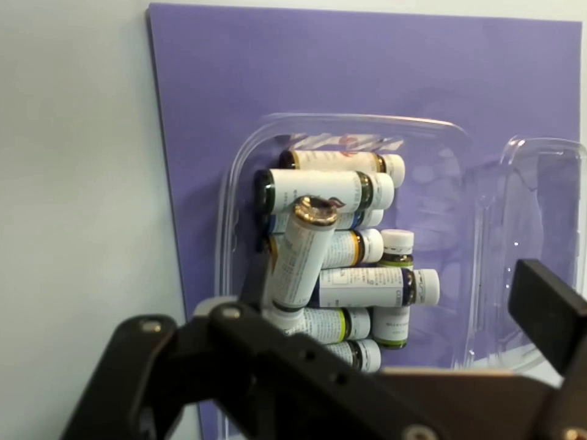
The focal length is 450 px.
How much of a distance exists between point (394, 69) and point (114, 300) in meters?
0.222

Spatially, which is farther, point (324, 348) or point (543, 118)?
point (543, 118)

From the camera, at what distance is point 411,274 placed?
0.270 metres

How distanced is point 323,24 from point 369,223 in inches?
4.87

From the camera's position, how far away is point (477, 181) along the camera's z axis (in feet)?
1.072

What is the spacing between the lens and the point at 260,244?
26.7 cm

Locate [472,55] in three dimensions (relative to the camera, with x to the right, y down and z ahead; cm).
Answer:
(12.6, -11.6, 31.1)

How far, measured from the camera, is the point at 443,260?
0.324 metres

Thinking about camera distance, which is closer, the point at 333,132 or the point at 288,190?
the point at 288,190

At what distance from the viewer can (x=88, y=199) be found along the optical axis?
23.9 centimetres

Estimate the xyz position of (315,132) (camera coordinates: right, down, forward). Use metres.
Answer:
(0.013, -0.054, 0.275)

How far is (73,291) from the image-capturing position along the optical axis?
9.55 inches

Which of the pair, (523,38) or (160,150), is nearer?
(160,150)

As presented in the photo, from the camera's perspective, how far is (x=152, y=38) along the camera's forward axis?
0.239 metres

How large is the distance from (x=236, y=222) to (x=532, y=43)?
0.258 meters

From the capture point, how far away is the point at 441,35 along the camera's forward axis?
11.81 inches

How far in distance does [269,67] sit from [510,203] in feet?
0.696
